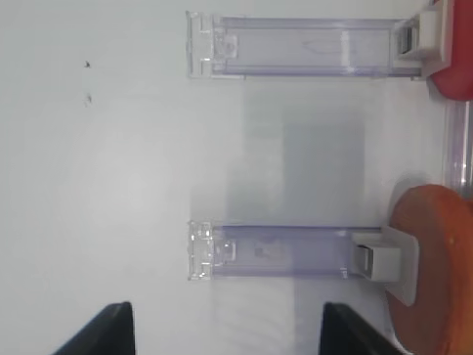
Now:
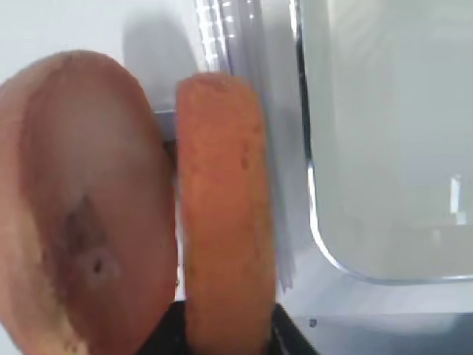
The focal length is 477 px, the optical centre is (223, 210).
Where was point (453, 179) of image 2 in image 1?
out of view
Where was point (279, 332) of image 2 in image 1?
on the gripper
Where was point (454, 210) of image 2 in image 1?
out of view
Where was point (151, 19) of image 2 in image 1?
[418, 177]
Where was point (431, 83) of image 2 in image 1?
out of view
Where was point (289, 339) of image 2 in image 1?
on the gripper
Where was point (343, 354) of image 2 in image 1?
out of view
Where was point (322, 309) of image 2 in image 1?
out of view
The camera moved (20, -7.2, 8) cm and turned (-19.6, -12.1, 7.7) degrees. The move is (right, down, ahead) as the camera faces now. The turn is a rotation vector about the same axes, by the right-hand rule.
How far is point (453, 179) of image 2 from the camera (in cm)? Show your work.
Match in image 1: out of view, so can't triangulate
Depth ≈ 18.1 cm
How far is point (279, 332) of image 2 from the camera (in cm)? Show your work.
Match in image 1: it moves with the camera, so can't triangulate
Depth ≈ 9.8 cm
